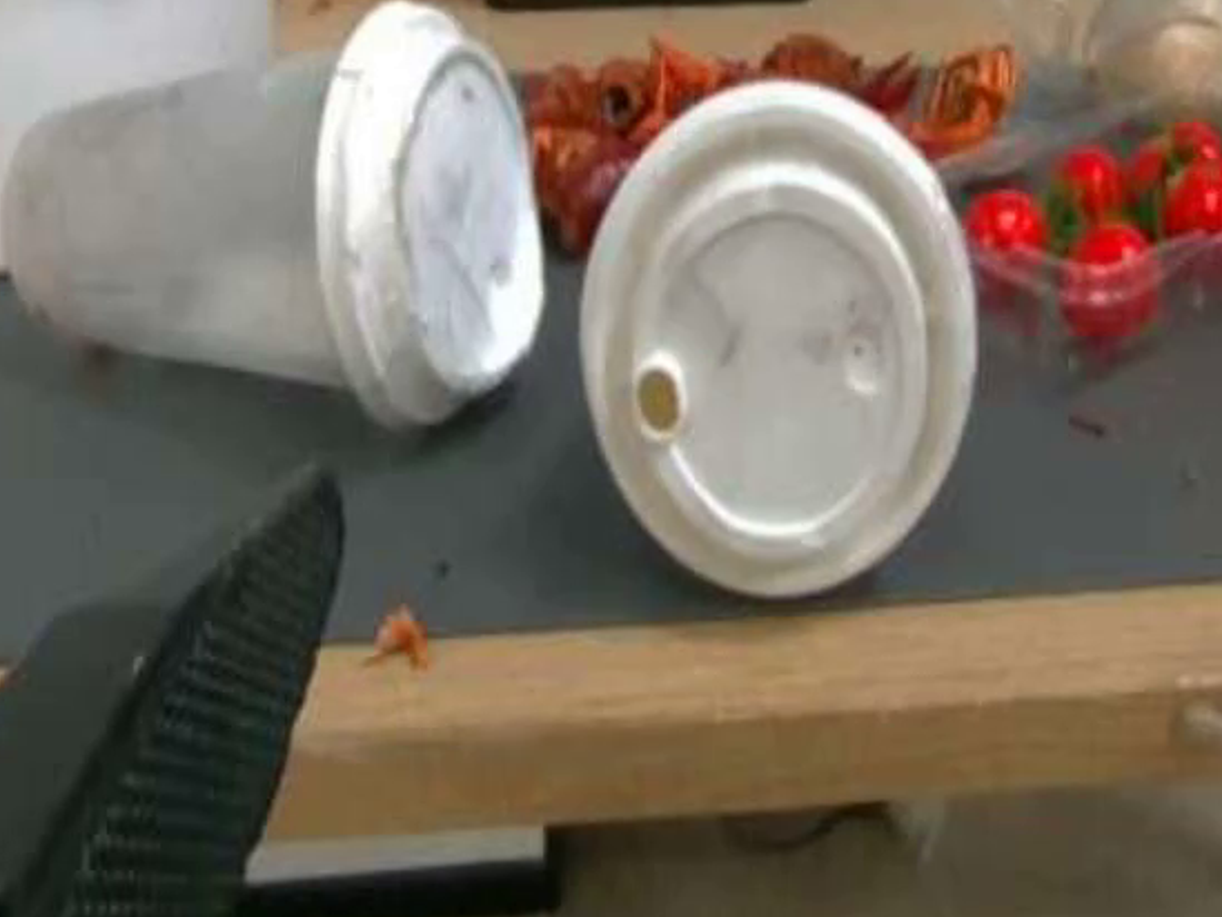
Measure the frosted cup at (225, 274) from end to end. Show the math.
Physical span ~ 15.2 cm
Edge pixels: (62, 329), (529, 173)
Span in pixels = sqrt((529 - 62)**2 + (329 - 173)**2) = 492 px
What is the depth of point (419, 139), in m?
0.28
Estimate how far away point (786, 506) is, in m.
0.24
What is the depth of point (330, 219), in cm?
26.5
